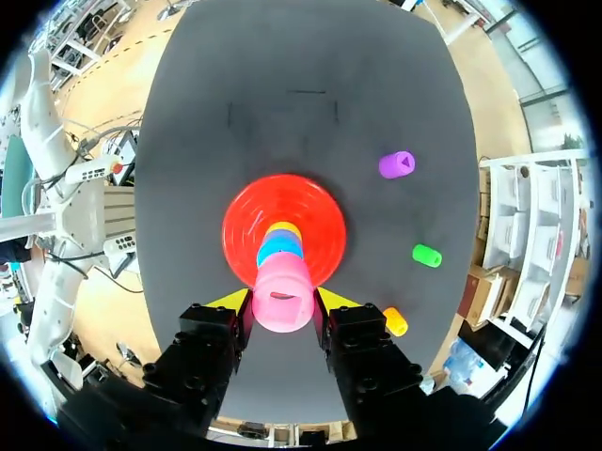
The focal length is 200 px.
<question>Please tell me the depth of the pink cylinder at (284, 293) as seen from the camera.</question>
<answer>116 mm</answer>
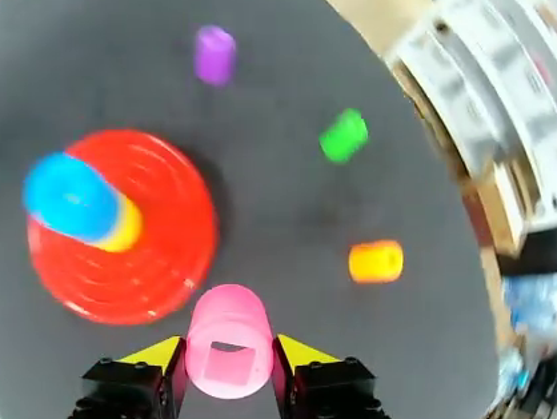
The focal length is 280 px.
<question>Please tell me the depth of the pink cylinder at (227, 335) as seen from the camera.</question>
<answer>112 mm</answer>
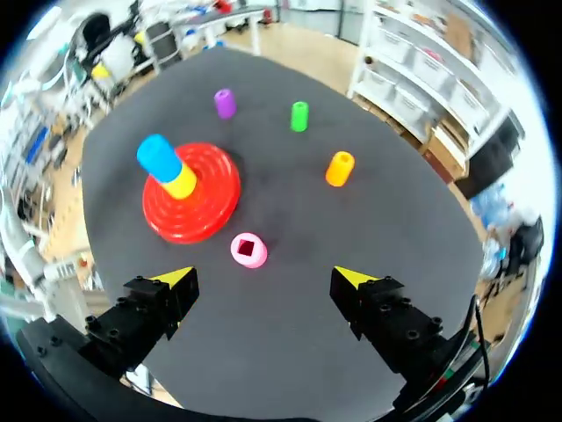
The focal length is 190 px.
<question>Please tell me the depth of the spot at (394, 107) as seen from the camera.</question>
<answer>1254 mm</answer>
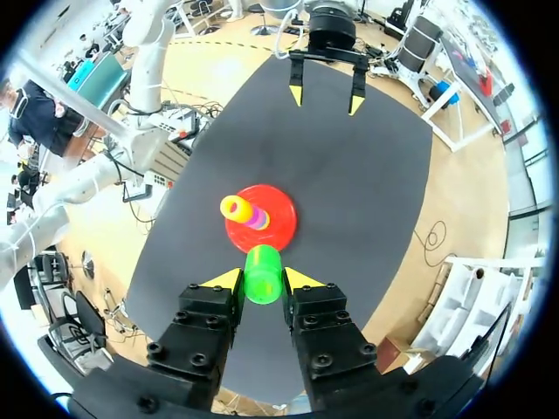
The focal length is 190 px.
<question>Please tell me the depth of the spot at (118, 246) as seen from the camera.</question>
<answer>1354 mm</answer>
